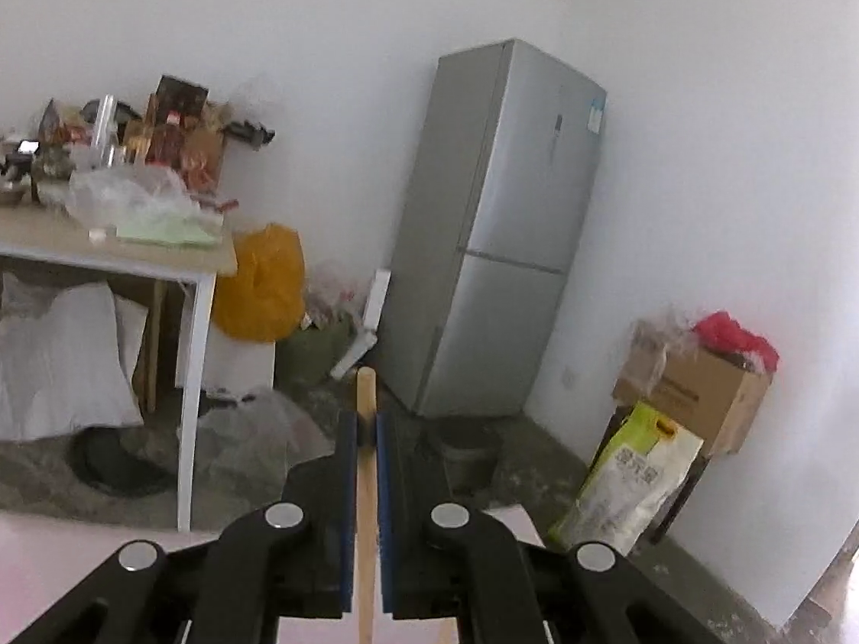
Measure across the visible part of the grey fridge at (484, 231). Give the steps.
Actual span: about 81.4 cm
Opposite edges: (403, 211), (574, 253)
Span in pixels = sqrt((574 - 403)^2 + (253 - 211)^2) = 176 px
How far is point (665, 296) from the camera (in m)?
1.58
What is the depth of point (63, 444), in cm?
116.6
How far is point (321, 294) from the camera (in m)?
2.13
